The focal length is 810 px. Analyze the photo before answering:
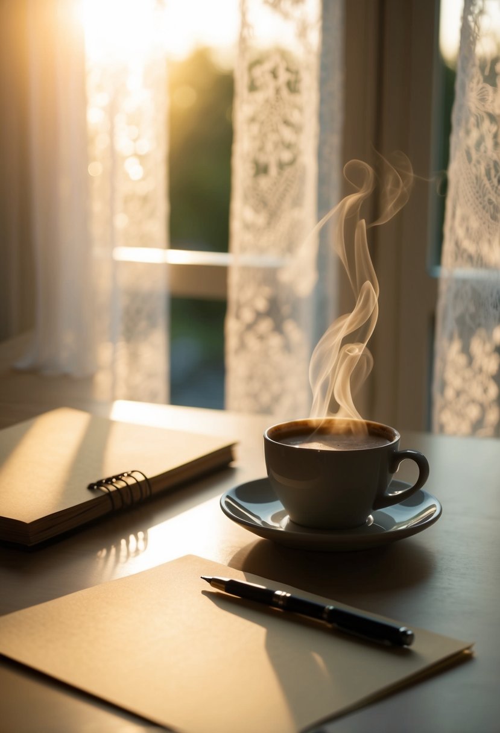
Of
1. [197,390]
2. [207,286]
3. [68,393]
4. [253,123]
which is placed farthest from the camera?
[197,390]

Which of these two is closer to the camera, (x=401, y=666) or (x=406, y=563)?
(x=401, y=666)

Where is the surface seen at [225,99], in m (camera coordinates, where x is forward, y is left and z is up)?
(2.07, 0.06, 0.68)

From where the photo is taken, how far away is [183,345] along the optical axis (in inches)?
94.8

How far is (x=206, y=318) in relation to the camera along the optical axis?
7.60 ft

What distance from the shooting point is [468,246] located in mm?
1572

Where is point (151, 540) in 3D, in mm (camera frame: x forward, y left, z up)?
(739, 90, -159)

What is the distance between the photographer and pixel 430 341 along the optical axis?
183 centimetres

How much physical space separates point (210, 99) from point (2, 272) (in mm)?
688

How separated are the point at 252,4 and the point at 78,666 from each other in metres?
1.51

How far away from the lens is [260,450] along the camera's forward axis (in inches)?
40.1

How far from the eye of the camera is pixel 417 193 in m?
1.77

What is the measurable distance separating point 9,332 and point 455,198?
1117 mm

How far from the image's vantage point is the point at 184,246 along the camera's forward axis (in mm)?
2184

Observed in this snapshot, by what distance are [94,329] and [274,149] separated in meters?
0.60

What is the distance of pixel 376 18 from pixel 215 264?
683mm

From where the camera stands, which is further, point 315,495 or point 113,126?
point 113,126

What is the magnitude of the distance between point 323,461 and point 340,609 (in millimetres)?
150

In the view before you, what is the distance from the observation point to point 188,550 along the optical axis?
2.35 ft

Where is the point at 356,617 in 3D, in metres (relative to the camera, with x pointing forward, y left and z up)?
(0.54, -0.07, -0.17)

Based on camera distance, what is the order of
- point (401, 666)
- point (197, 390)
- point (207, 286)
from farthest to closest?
point (197, 390), point (207, 286), point (401, 666)

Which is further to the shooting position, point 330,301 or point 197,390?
point 197,390

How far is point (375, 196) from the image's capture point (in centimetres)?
179
